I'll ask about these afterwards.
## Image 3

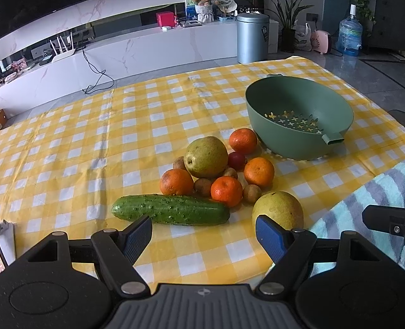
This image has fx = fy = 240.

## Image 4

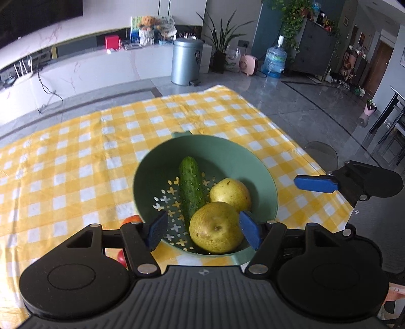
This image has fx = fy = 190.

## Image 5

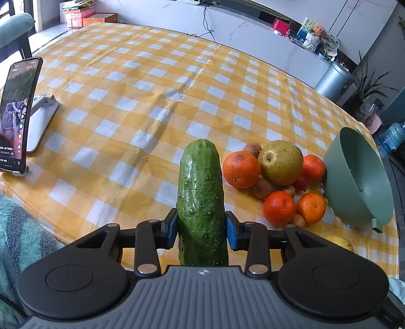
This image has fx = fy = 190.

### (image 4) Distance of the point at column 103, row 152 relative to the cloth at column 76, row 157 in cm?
6.5 centimeters

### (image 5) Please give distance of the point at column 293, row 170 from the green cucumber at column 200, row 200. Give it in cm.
14.5 centimeters

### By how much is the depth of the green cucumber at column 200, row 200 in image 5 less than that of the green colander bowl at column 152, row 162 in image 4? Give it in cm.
14.4 centimeters

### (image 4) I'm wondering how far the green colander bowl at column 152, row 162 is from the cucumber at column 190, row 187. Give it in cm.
6.7 centimeters

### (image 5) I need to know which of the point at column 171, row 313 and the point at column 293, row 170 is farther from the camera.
the point at column 293, row 170

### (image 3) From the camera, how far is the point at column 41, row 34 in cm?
137.8 centimeters

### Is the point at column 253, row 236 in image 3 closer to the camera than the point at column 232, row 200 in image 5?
no

